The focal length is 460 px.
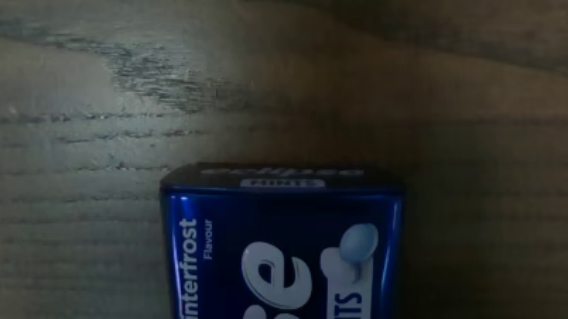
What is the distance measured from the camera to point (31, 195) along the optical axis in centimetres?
9.4

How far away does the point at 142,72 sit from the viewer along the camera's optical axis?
0.091 metres

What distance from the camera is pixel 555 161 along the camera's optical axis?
0.091m

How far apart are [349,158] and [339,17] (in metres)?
0.027

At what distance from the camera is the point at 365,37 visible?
89mm

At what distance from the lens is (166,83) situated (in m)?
0.091

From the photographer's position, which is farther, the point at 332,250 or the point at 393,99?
the point at 393,99

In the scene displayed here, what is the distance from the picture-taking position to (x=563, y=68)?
90mm

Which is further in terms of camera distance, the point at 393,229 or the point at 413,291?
the point at 413,291

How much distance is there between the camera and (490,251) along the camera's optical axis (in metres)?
0.094

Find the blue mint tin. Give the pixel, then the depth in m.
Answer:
(287, 298), 0.068 m

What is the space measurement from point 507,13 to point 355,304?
0.062 m

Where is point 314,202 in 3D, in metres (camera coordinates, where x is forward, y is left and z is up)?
(0.067, -0.004, -0.006)

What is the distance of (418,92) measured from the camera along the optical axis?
0.296ft

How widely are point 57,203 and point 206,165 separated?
0.033 meters

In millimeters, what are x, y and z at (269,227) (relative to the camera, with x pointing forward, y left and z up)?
(67, 2, -10)

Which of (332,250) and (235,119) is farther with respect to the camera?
(235,119)
